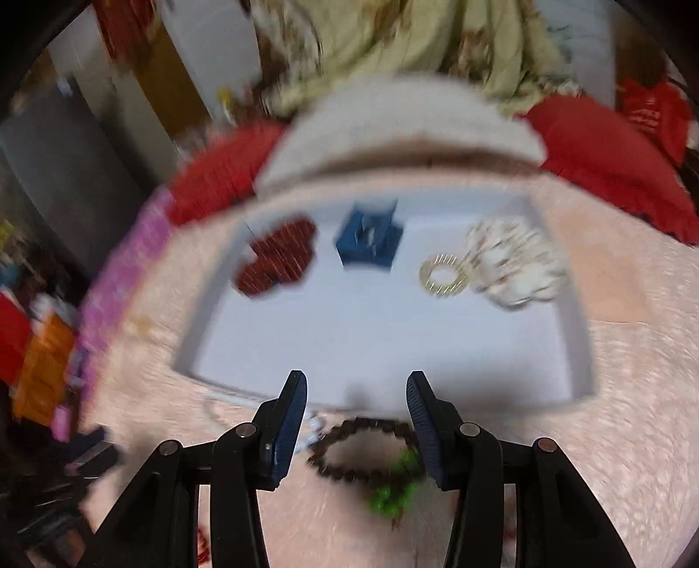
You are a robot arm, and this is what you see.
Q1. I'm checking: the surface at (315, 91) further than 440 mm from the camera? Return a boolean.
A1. true

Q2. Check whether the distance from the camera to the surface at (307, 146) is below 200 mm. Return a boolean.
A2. false

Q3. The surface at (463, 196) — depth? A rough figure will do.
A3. Roughly 235 mm.

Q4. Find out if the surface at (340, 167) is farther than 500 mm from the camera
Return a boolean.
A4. false

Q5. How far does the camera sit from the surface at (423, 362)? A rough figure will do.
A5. It's 182 mm away.

